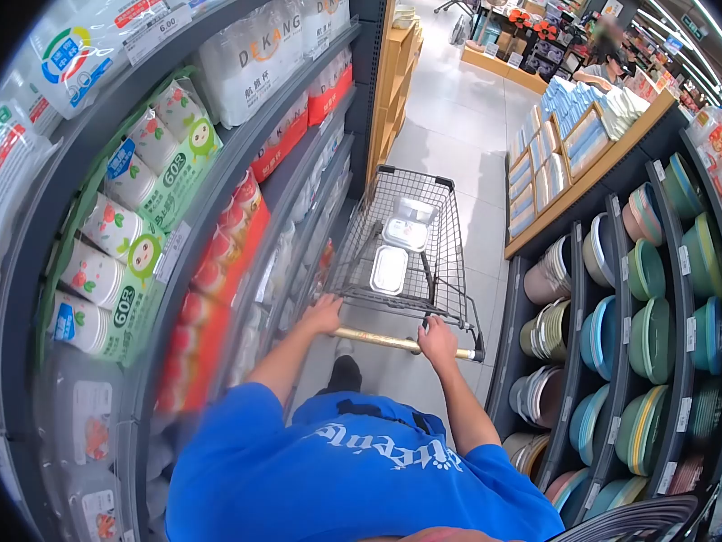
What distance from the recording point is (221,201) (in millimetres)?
457

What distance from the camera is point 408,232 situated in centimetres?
132.4

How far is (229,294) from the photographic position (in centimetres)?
61.9

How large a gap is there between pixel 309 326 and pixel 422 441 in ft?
1.15

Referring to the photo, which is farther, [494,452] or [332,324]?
[332,324]

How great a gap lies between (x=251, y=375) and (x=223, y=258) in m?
0.26

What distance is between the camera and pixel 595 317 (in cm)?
85.8

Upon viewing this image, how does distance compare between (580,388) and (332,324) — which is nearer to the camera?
(332,324)

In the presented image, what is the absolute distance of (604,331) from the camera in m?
0.80

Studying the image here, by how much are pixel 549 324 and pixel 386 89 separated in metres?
1.43

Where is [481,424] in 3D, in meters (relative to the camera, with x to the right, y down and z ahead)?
(0.233, 0.299, 0.446)

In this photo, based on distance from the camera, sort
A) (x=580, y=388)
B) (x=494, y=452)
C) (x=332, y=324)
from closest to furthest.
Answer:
(x=494, y=452) < (x=332, y=324) < (x=580, y=388)

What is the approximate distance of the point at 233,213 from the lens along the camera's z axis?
22.04 inches

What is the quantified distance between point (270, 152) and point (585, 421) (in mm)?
1503

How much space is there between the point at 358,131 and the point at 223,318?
109.2 cm

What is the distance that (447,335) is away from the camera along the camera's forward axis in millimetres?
688

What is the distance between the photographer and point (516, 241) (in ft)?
5.82

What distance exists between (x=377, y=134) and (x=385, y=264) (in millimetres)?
700

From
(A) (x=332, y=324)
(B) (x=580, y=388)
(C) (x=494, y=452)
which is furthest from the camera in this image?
(B) (x=580, y=388)

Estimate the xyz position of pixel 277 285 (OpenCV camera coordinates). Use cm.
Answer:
(-29.4, 4.9, 94.4)

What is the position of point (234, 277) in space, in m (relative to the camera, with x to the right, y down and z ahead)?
(-0.305, 0.013, 0.622)

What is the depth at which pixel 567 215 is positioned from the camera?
1.24 metres
